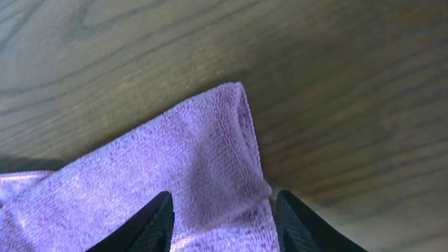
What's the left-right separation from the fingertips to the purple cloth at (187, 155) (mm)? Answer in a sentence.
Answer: To be in line with the purple cloth at (187, 155), the fingertips should slide 19 mm to the left.
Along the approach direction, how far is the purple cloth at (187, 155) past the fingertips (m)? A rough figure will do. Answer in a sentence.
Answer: Only counting the approach direction, the purple cloth at (187, 155) is forward of the fingertip plane by 0.03 m.
